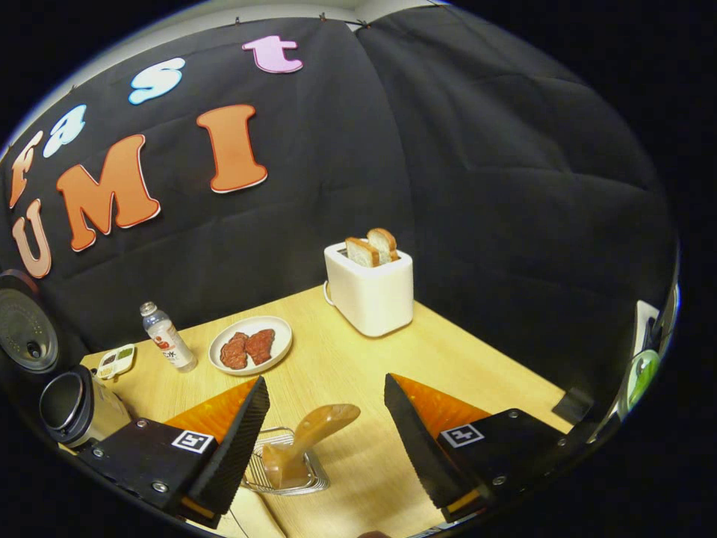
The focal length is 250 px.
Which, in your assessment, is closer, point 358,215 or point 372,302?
point 372,302

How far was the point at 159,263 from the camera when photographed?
512 millimetres

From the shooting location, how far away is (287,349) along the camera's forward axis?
1.449 ft

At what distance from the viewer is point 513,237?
22.24 inches

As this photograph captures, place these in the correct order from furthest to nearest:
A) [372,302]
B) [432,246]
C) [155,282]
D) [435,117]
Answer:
[432,246]
[435,117]
[155,282]
[372,302]

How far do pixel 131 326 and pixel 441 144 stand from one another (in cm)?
122.3

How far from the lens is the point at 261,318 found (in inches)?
21.61

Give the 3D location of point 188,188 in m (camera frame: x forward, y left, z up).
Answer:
(0.491, 0.448, 0.256)

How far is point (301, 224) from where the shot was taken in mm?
692

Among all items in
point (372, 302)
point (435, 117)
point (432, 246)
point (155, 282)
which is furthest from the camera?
point (432, 246)

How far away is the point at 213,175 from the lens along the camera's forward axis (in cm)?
51.7

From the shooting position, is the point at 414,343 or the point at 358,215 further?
the point at 358,215

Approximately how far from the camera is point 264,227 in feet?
2.101

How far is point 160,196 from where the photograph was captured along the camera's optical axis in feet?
1.487

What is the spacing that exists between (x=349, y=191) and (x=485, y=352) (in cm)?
62.8

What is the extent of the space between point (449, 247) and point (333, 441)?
2.284 feet

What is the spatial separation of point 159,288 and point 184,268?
121mm

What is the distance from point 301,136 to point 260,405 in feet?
2.386

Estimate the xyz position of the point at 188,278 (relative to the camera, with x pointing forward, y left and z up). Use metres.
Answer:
(0.572, 0.495, -0.030)

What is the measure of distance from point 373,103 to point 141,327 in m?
1.191

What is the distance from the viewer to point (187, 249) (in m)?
0.546

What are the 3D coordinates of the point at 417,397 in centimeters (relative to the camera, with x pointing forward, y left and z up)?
(10.7, -3.4, -7.6)

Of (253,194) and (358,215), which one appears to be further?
(358,215)
